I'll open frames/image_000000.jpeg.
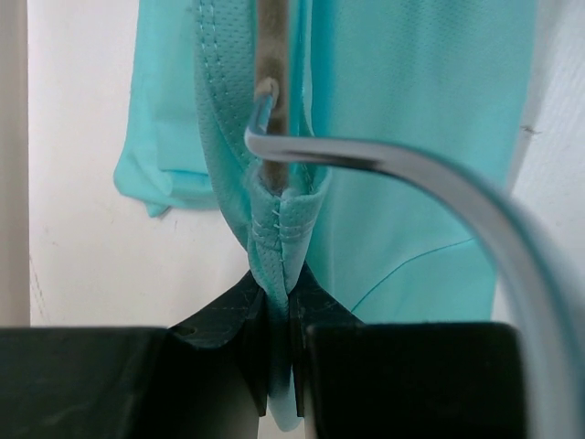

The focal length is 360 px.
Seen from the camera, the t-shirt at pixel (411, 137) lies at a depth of 21.2 centimeters.
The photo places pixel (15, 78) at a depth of 44.5 centimeters.
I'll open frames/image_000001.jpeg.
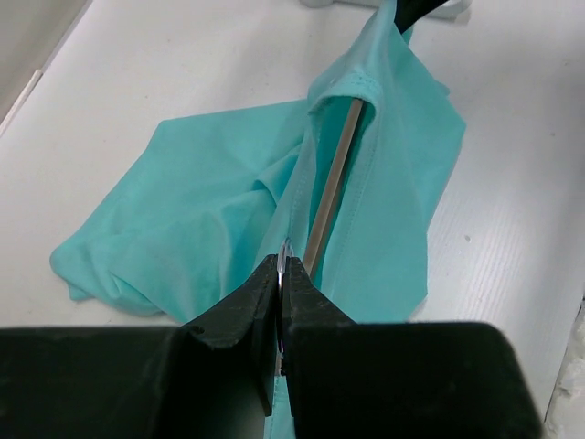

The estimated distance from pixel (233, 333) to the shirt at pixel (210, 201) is 33.8 centimeters.
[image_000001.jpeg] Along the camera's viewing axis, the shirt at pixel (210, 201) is 39.6 centimeters out.
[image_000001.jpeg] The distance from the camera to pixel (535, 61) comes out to 40.4 centimeters.
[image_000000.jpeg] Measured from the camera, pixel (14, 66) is 44.0 centimeters away.
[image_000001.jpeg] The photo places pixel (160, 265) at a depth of 36.3 centimeters.
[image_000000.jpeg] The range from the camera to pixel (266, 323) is 10.2 centimeters.
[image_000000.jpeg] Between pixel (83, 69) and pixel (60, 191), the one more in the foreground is pixel (83, 69).
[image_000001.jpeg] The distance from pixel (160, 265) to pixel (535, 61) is 47.1 centimeters.
